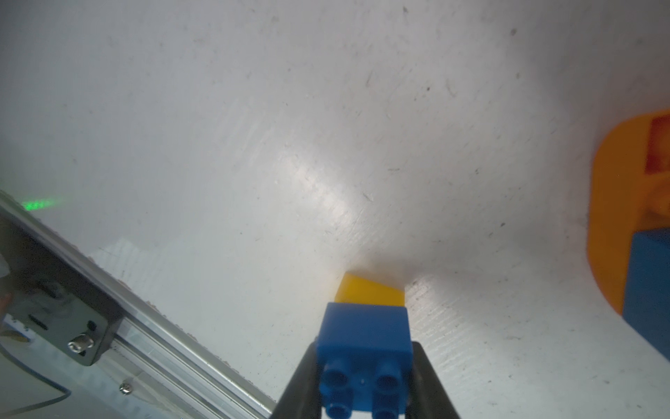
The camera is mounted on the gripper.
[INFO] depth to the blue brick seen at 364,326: 0.083 m
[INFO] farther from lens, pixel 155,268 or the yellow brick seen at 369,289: pixel 155,268
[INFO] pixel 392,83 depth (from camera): 0.083 m
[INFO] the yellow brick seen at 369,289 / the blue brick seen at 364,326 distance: 0.028 m
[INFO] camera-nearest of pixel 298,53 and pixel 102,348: pixel 298,53
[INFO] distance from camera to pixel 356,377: 0.079 m
